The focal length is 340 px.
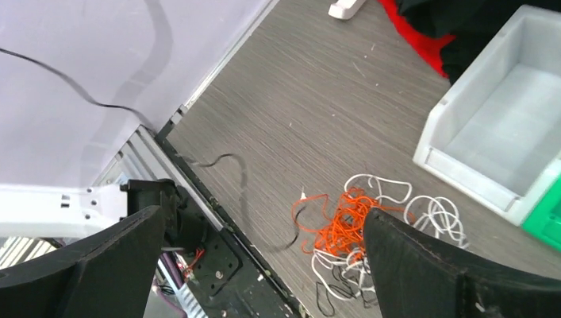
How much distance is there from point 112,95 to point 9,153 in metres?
0.207

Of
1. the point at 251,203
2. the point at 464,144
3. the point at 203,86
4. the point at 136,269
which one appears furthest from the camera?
the point at 203,86

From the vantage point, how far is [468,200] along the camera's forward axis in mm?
382

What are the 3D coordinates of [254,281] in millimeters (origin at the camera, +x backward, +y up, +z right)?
(-462, -167, -36)

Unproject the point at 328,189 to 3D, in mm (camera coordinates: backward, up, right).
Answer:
(-466, -42, 65)

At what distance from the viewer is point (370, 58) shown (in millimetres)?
515

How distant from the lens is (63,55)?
572mm

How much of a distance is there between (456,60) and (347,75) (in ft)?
0.494

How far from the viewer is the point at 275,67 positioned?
60.2cm

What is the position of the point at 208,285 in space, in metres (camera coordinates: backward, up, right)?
(-0.486, -0.182, -0.105)

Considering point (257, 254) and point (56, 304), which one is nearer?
point (56, 304)

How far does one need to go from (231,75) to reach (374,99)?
0.945 ft

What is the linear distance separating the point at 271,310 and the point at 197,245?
0.149 metres

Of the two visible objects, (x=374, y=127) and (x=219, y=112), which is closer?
(x=374, y=127)

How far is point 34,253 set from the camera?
0.737 m

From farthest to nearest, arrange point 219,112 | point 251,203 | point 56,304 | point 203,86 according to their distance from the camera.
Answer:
point 203,86
point 219,112
point 251,203
point 56,304

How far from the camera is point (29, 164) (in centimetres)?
62.8

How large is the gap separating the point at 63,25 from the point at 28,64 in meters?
0.087

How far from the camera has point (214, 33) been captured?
0.721m

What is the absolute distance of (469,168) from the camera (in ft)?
1.159

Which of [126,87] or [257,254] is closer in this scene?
[257,254]

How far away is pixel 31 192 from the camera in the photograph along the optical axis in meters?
0.362

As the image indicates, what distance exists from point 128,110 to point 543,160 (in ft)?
2.226
